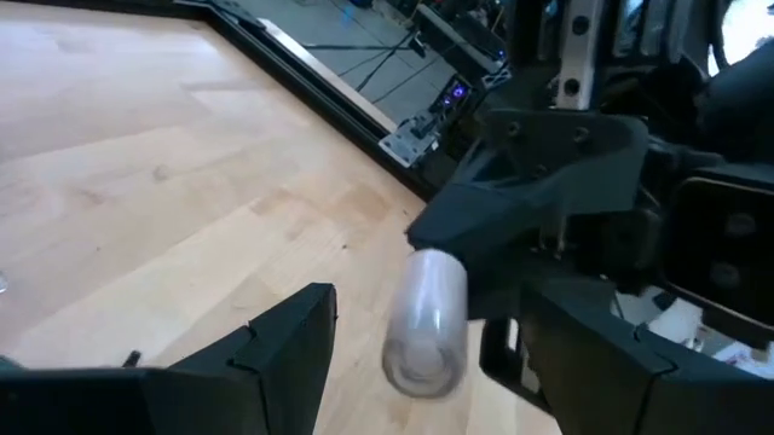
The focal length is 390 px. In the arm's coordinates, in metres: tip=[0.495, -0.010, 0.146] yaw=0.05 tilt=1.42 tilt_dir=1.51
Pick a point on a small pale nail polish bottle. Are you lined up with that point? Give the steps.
Small pale nail polish bottle: at (426, 320)
Where the gripper would land if lowered vertically: (426, 289)
Error right in the image ≈ -0.007 m
Error up in the image ≈ -0.020 m
Image right, in the arm's axes = (cos(yaw), sin(yaw)) = (cos(0.05), sin(0.05)) = (0.999, 0.050)
Image up, in the arm's axes = (-sin(yaw), cos(yaw)) = (-0.050, 0.999)
Move = error right · image right + error up · image up = -0.007 · (0.999, 0.050) + (-0.020) · (-0.050, 0.999) = (-0.006, -0.020) m
Target = tip + move = (0.495, -0.010) + (-0.006, -0.020) = (0.489, -0.030) m
Length of the move = √((-0.006)² + (-0.020)²) = 0.021 m
Lined up (within 0.02 m)? 0.021 ≥ 0.02, so no
